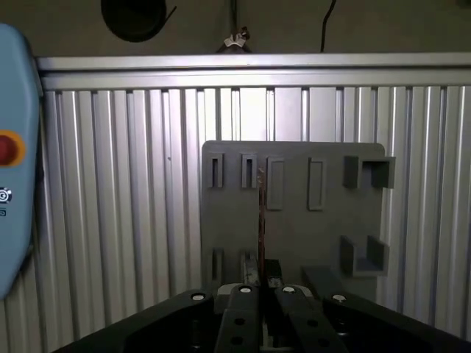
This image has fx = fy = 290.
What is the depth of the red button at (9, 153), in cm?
30.1
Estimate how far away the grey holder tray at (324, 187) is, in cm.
33.4
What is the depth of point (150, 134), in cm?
33.0
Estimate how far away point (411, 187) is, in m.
0.34
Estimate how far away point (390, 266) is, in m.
0.35
